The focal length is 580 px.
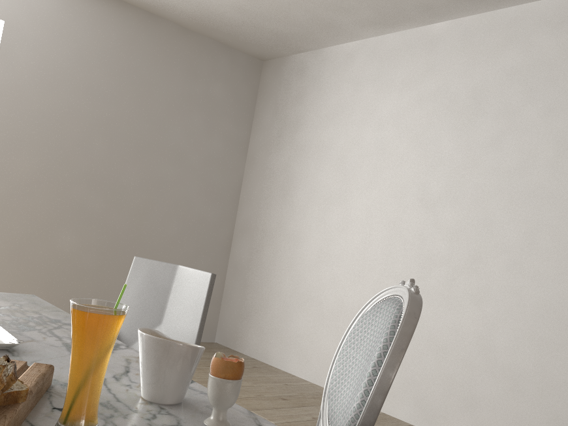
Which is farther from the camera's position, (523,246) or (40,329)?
(523,246)

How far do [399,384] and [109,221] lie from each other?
2230 mm

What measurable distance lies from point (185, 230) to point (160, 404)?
3646 mm

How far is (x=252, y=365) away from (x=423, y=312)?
137cm

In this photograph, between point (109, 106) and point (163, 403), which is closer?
point (163, 403)

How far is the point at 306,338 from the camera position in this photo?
3.97 meters

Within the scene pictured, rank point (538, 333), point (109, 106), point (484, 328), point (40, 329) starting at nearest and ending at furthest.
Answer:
point (40, 329)
point (538, 333)
point (484, 328)
point (109, 106)

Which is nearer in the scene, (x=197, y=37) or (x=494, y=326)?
(x=494, y=326)

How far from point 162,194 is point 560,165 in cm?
270

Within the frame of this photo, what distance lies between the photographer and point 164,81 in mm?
4280

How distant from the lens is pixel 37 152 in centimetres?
371

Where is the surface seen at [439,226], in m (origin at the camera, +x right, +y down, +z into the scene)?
(0.89, 0.08, 3.33)

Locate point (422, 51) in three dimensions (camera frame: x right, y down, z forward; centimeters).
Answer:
(86, -101, 364)

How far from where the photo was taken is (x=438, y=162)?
134 inches

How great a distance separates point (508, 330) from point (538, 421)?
0.44 m

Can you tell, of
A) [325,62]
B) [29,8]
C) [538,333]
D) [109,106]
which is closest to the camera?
[538,333]

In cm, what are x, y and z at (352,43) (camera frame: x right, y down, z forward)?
(49, -120, 411)

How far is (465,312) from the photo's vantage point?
3126 mm

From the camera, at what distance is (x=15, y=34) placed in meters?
3.58

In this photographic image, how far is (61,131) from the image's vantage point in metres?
3.80

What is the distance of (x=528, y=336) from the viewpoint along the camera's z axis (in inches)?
112

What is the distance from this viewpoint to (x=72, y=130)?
12.7 ft

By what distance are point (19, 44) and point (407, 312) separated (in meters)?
3.36
